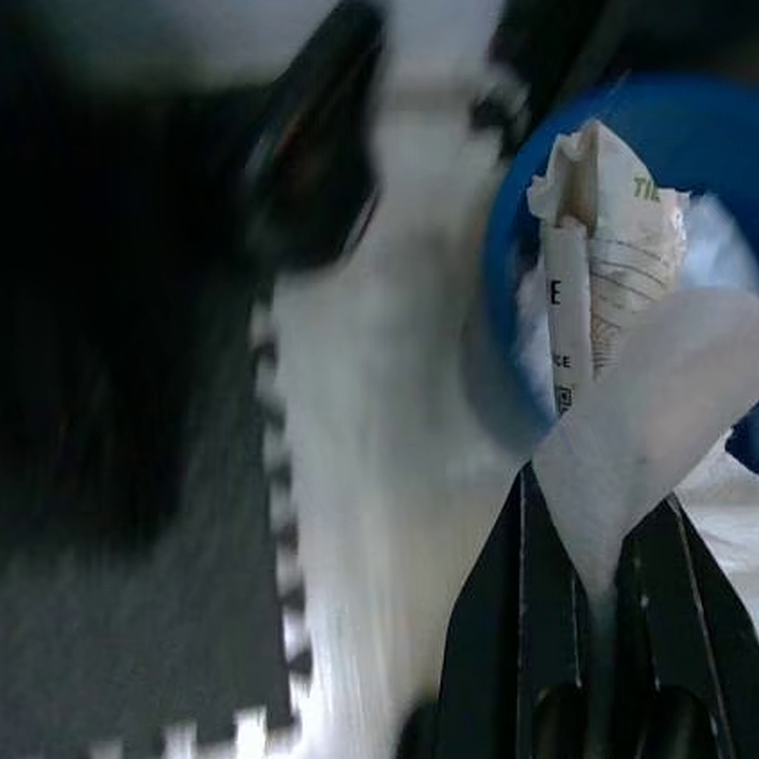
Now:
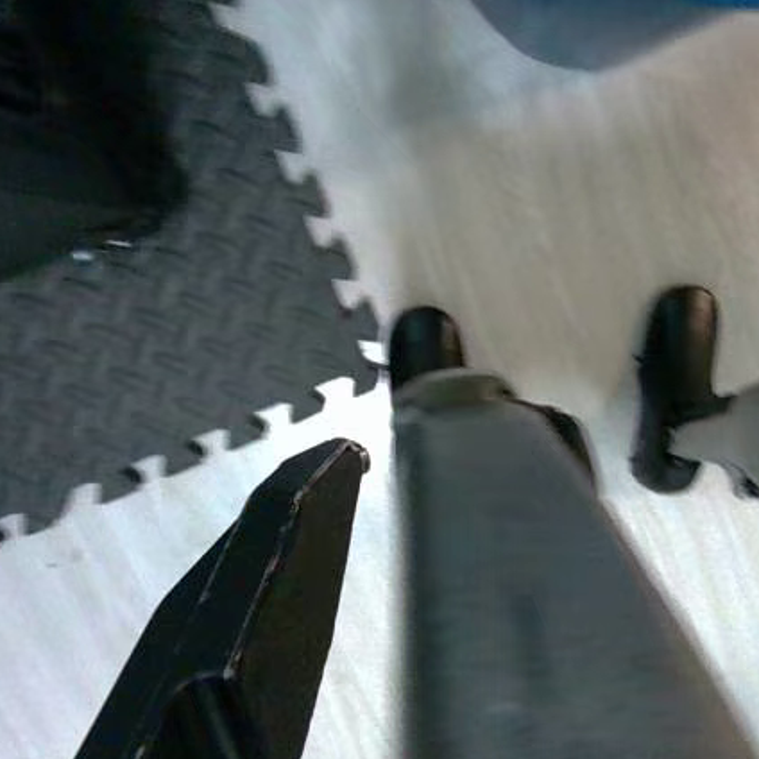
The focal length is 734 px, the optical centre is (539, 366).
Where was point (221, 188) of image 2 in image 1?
[208, 517]
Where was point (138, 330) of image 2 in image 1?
[78, 634]
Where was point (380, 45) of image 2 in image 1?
[387, 423]
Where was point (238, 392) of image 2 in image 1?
[152, 719]
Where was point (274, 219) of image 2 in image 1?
[247, 553]
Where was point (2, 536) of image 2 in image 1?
out of view
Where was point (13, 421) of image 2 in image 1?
out of view
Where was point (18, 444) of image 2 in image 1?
out of view
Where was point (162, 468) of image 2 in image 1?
out of view
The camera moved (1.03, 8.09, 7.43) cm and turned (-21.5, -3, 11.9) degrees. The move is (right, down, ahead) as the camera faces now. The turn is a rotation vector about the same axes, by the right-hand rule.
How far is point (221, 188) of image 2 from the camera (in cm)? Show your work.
In image 1: (208, 517)
Lens distortion: small
With the camera's turn undone = (208, 517) rotated by (21.5, 3, -11.9) degrees = (268, 299)
Shift in y = 299 - 188 = 111 px
Pixels from centre = 299 - 366 = -67 px
Depth = (focal length * move down - pixels from centre * move ahead) / shift = (734 * 8.09 - (-67) * 7.43) / 111 = (5938.06 - (-497.81)) / 111 = 6435.87 / 111 = 58.0 cm
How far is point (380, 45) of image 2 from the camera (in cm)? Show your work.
In image 1: (387, 423)
Lens distortion: small
With the camera's turn undone = (387, 423) rotated by (21.5, 3, -11.9) degrees = (408, 171)
Shift in y = 171 - 45 = 126 px
Pixels from centre = 171 - 366 = -195 px
Depth = (focal length * move down - pixels from centre * move ahead) / shift = (734 * 8.09 - (-195) * 7.43) / 126 = (5938.06 - (-1448.85)) / 126 = 7386.91 / 126 = 58.6 cm
